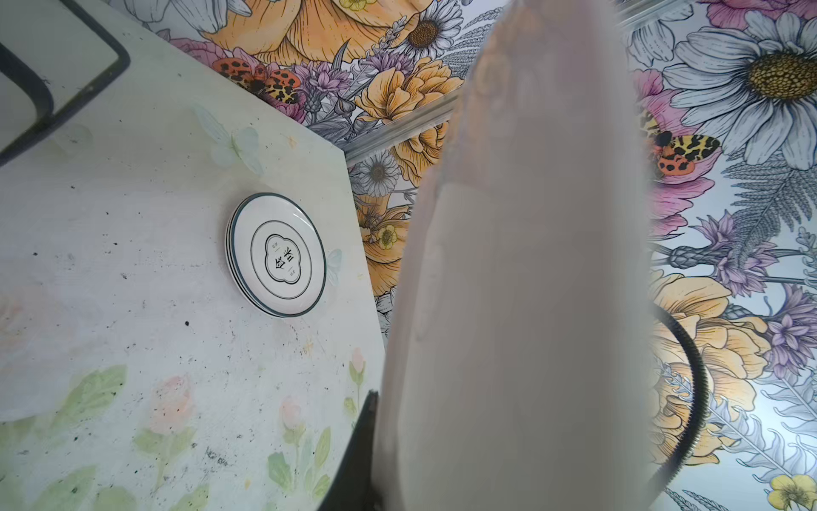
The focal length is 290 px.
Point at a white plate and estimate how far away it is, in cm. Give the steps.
Pixel: (276, 259)
Endpoints: (248, 198), (303, 313)
Size in the image = √((303 - 248)² + (313 - 198)²) = 127 px
Physical size ≈ 18.1 cm
Distance from the camera = focal length × physical size / size in the image = 290 × 18.1 / 127 = 41.3 cm
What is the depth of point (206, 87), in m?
0.422
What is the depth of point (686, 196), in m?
0.538
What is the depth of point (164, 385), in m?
0.285
